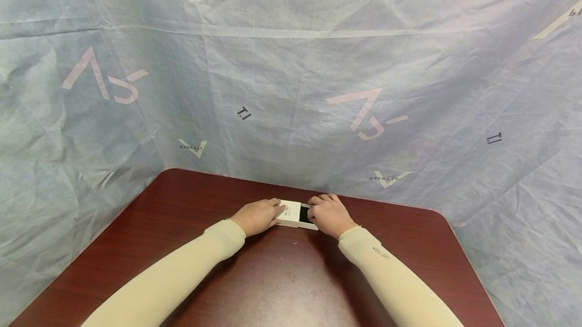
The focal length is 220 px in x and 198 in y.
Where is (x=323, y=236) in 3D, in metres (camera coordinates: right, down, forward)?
(0.098, 0.240, 0.630)

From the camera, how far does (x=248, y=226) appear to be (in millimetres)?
496

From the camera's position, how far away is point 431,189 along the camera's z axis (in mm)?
691

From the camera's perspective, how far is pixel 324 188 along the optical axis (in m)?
0.748

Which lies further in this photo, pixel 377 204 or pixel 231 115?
pixel 377 204

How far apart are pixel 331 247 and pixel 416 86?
484 mm

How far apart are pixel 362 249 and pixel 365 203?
14.34 inches

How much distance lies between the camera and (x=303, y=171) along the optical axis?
2.230 feet

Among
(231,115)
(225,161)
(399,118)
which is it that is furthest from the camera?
(225,161)

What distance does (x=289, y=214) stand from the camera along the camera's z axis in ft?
2.075

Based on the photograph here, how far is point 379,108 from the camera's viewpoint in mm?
467

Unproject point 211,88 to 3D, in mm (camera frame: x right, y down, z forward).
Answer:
(-180, -190, 492)

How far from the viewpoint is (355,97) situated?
463 mm

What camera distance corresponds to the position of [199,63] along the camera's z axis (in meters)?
0.456

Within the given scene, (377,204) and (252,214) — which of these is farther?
(377,204)

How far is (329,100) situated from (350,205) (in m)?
0.452

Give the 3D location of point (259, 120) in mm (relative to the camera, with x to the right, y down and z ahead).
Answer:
(-78, -119, 539)

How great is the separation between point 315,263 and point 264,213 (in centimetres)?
19.7

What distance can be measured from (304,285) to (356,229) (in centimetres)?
19.6

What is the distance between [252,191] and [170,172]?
0.305m

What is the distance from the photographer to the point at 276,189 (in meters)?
0.761

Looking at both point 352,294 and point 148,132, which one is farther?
point 148,132

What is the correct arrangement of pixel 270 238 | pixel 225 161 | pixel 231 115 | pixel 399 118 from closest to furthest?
pixel 399 118 < pixel 231 115 < pixel 270 238 < pixel 225 161
